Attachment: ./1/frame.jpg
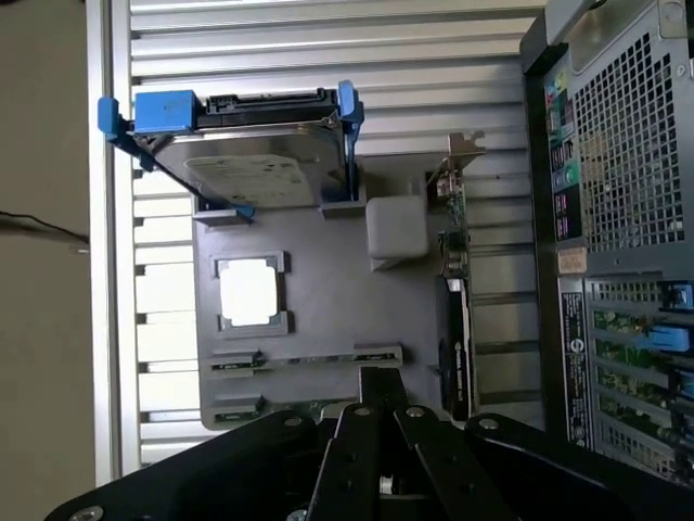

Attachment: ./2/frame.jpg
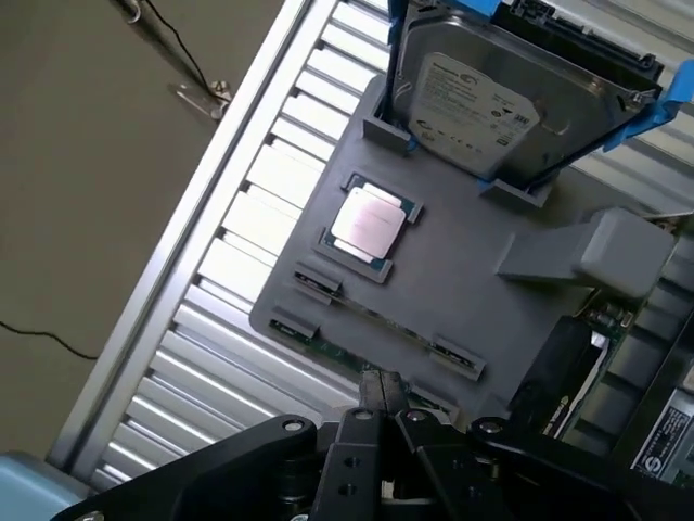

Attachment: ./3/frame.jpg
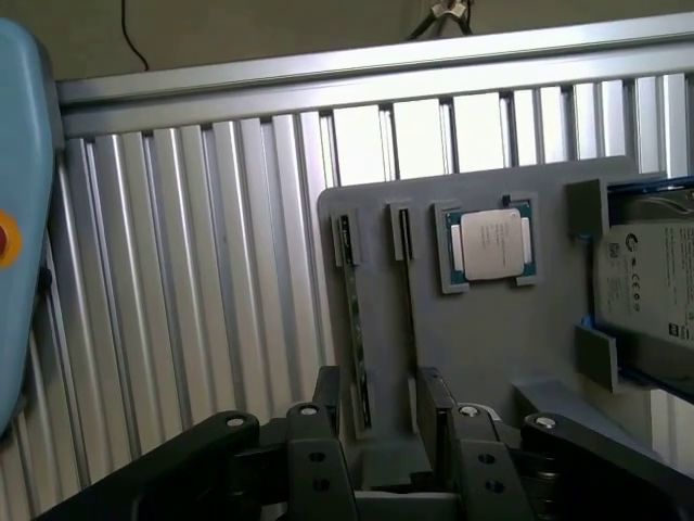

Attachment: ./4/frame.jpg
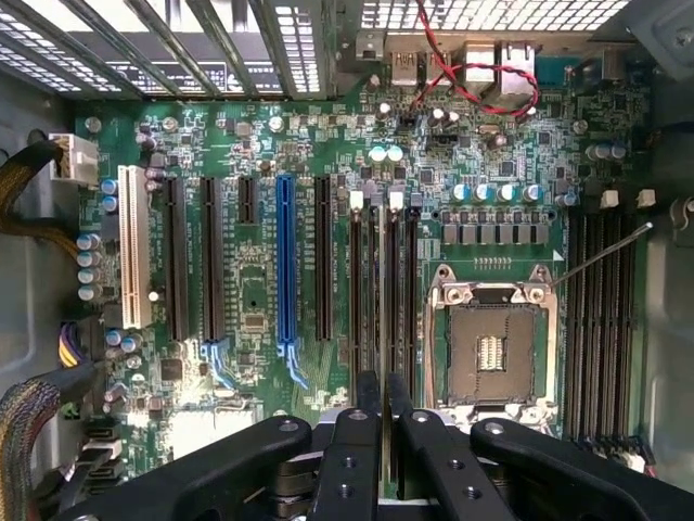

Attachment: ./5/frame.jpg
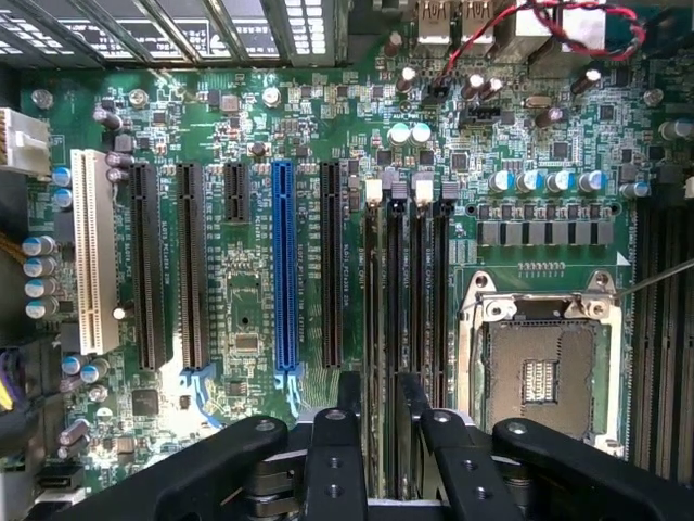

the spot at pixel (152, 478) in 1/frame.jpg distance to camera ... 8.1 centimetres.
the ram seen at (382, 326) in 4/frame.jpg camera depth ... 24.3 centimetres.
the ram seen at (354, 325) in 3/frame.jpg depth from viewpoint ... 26.7 centimetres.
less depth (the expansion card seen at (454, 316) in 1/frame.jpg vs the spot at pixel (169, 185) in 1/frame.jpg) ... The expansion card seen at (454, 316) in 1/frame.jpg.
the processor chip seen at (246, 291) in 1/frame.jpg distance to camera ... 32.4 centimetres.
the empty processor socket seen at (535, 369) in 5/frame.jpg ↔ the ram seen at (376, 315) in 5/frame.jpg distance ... 8.0 centimetres.
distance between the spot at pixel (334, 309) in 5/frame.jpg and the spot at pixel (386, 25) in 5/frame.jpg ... 12.6 centimetres.
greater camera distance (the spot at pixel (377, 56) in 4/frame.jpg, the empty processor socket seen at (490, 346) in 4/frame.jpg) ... The empty processor socket seen at (490, 346) in 4/frame.jpg.
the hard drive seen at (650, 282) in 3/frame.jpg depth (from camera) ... 22.1 centimetres.
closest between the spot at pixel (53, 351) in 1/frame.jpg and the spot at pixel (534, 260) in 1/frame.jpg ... The spot at pixel (534, 260) in 1/frame.jpg.
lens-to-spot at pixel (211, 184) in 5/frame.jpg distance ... 19.2 centimetres.
